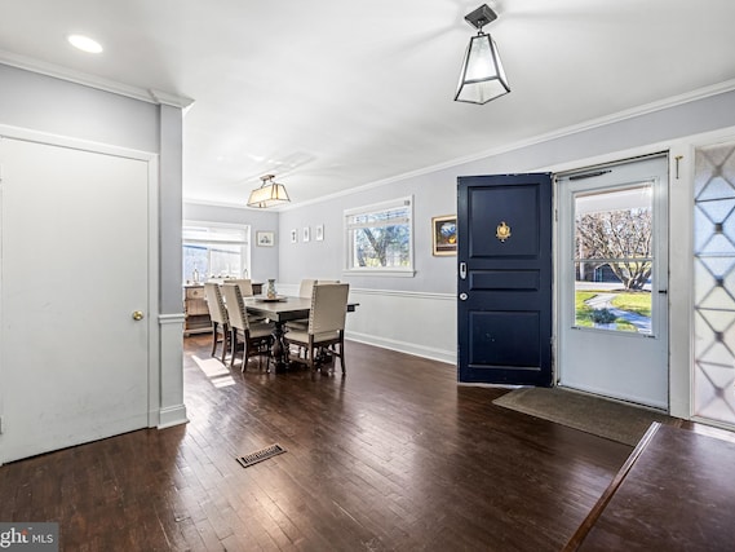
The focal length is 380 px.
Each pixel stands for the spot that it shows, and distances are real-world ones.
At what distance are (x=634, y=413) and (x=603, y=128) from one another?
2404 millimetres

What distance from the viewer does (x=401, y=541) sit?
1.65 m

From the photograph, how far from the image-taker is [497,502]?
6.22ft

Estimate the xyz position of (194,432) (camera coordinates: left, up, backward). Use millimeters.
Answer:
(1237, -1122, -2799)

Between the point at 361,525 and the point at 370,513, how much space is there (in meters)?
0.09

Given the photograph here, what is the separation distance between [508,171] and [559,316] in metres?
1.59

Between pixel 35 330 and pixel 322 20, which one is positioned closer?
pixel 322 20

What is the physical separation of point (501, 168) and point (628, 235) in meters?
1.43

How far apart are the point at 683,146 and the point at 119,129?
4.12 m

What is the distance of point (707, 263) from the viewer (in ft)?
8.89

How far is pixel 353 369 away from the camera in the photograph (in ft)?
14.5

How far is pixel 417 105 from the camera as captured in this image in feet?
9.92

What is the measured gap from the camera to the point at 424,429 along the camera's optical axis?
276cm

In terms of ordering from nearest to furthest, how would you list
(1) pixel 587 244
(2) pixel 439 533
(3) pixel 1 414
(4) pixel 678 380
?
(2) pixel 439 533
(3) pixel 1 414
(4) pixel 678 380
(1) pixel 587 244

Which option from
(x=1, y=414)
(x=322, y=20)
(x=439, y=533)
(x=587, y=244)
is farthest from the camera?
(x=587, y=244)

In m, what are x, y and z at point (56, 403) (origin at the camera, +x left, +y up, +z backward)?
(2.00, -0.82, -2.55)

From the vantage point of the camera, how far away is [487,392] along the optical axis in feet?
11.7

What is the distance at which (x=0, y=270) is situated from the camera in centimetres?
237

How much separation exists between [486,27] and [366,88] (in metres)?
0.94

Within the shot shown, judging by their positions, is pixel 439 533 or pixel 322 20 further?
pixel 322 20

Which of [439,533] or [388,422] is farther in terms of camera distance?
[388,422]

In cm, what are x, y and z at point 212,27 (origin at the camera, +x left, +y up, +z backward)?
(83, 133, -208)

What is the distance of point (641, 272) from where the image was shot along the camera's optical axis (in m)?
3.16
